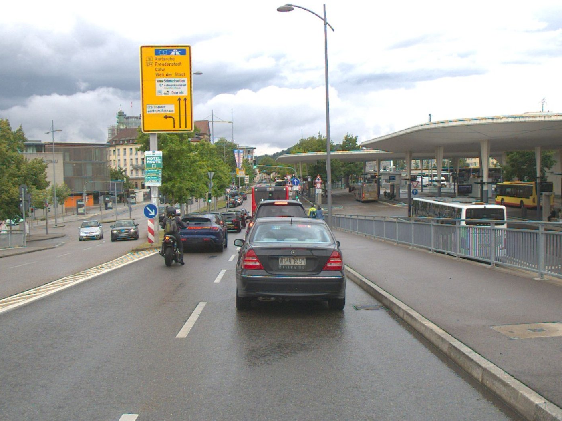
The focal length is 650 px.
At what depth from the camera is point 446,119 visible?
39640mm

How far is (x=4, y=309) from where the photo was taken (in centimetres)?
990

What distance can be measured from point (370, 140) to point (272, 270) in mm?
53049

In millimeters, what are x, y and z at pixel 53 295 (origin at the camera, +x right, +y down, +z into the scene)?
(-4085, 1460, 11607)

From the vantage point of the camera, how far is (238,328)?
866cm

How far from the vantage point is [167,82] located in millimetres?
28871

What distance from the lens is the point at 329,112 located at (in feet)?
78.2

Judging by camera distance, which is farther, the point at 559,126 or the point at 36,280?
the point at 559,126

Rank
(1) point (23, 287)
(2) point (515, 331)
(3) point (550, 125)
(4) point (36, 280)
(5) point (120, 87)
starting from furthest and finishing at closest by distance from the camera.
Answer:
(3) point (550, 125)
(5) point (120, 87)
(4) point (36, 280)
(1) point (23, 287)
(2) point (515, 331)

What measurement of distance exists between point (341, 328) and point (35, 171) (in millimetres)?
55191

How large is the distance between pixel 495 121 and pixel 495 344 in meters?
32.7

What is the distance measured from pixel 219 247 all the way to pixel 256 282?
15052 millimetres

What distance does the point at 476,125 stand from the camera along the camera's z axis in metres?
37.8

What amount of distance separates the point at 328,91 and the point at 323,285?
15.6 m

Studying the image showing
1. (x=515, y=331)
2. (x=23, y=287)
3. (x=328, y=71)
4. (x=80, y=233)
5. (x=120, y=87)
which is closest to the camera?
(x=515, y=331)

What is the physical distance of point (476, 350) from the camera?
21.0 ft

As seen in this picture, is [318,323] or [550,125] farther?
[550,125]

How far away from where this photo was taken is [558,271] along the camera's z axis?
440 inches

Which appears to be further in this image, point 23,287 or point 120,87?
point 120,87

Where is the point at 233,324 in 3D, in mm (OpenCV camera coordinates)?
(-646, 1476, 8785)

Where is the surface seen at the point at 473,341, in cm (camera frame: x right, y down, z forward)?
(200, 130, 671)

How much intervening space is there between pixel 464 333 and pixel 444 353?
0.33 meters

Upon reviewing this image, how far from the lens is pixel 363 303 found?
10.7 meters
